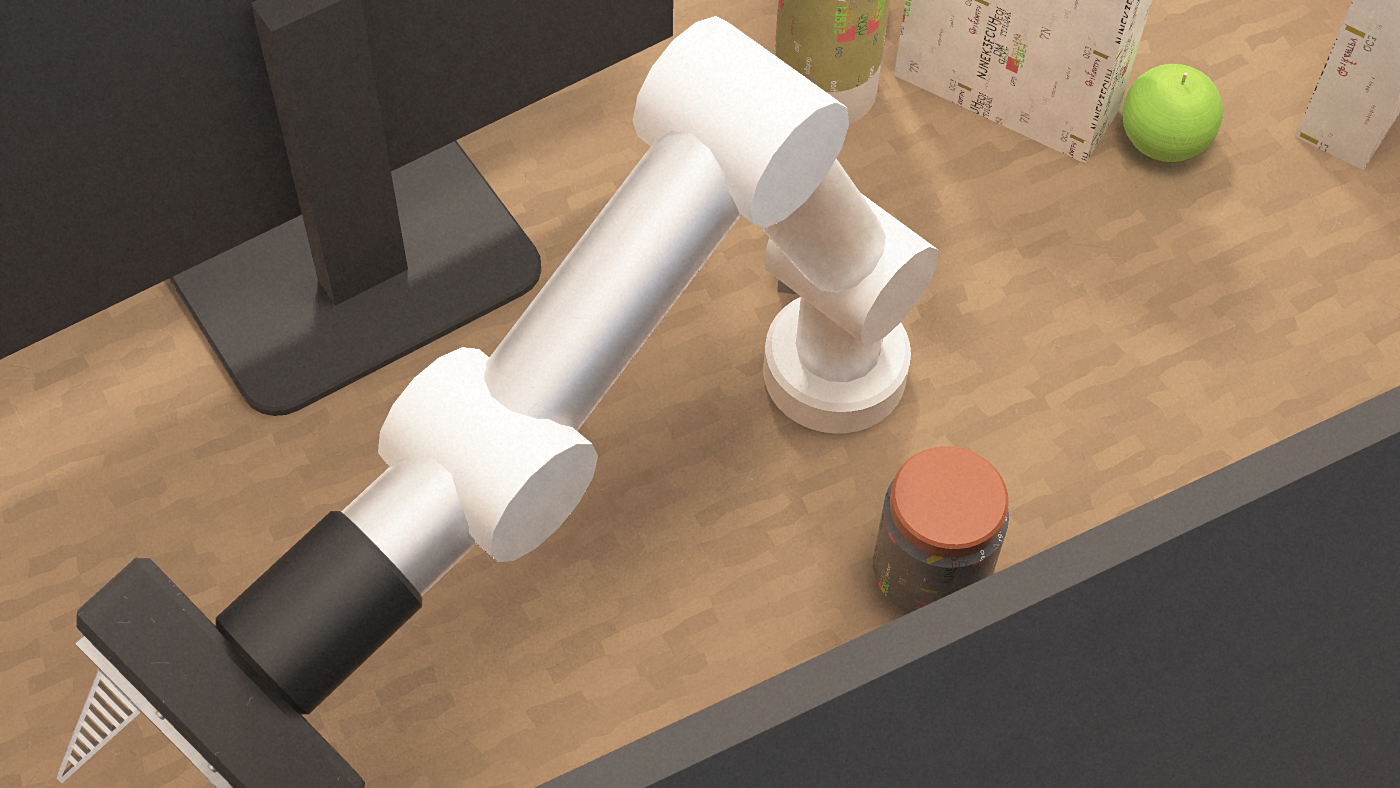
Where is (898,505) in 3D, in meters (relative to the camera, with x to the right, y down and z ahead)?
(0.116, 0.065, 1.195)

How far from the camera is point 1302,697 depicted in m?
1.271

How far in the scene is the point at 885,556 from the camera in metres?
1.232

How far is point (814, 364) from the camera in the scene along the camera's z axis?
4.276 ft

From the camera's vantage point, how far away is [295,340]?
53.08 inches

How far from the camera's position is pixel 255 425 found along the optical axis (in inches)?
52.18

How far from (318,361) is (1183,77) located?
615 millimetres

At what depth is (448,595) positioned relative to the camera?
126.5cm

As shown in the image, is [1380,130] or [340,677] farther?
[1380,130]

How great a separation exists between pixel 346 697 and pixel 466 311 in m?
0.278

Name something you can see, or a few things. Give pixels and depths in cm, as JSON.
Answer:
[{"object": "monitor", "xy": [267, 142], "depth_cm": 124.3}]

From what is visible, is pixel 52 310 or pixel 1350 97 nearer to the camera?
pixel 52 310

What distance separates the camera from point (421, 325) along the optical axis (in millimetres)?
1356

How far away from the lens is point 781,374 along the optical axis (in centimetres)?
131.3

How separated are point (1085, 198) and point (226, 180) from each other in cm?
58.8

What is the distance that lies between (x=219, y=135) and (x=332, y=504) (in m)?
0.243

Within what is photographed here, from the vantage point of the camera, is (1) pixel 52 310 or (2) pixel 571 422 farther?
(1) pixel 52 310

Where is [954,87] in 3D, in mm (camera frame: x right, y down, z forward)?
(182, -219, 1464)
